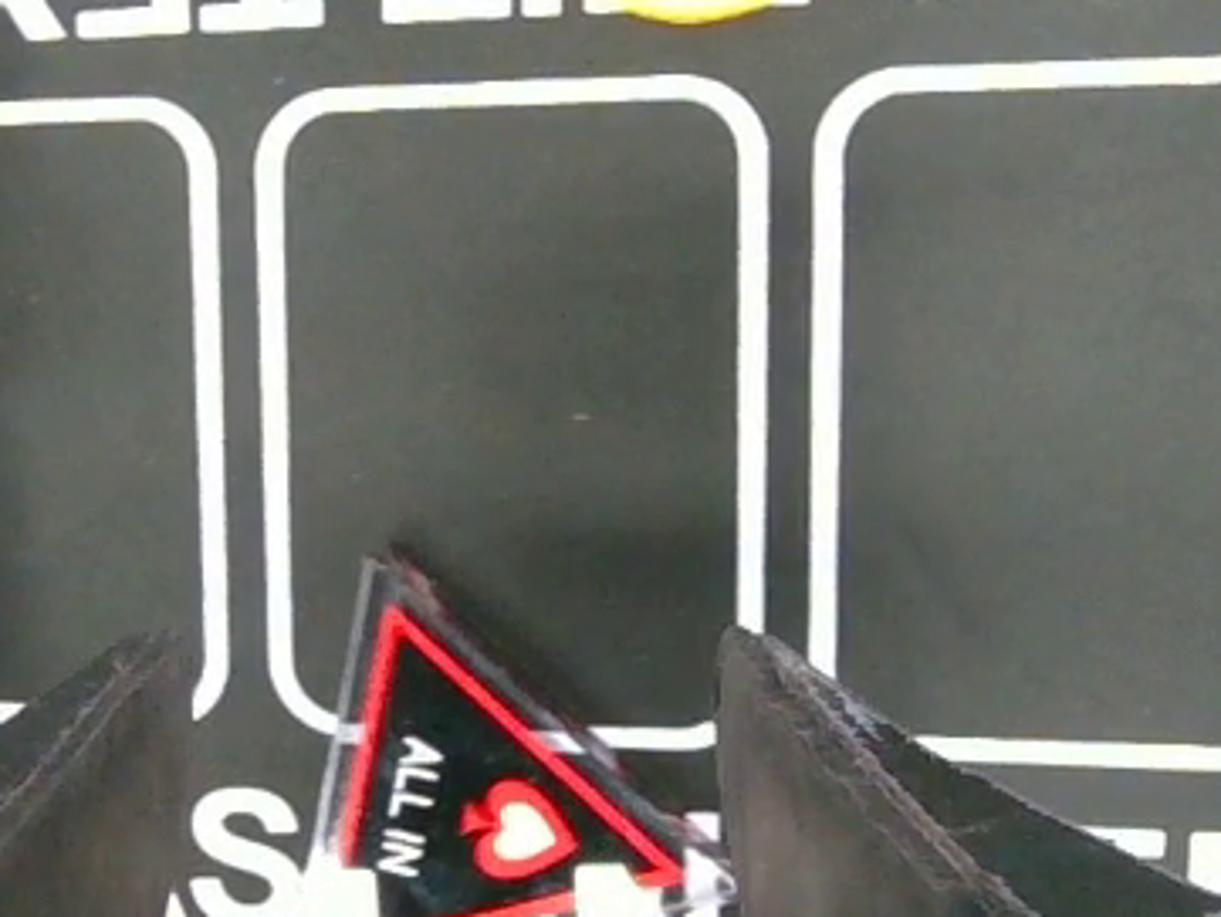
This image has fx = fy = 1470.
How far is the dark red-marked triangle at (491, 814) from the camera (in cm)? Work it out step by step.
Real span ≈ 4.8 cm
Edges: (347, 787), (676, 850)
Span in pixels = sqrt((676 - 347)^2 + (850 - 787)^2) = 335 px
Depth = focal length * real span / span in pixels = 1470 * 4.8 / 335 = 21.1 cm
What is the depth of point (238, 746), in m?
0.22
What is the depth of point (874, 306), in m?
0.20
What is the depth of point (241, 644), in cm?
22.1
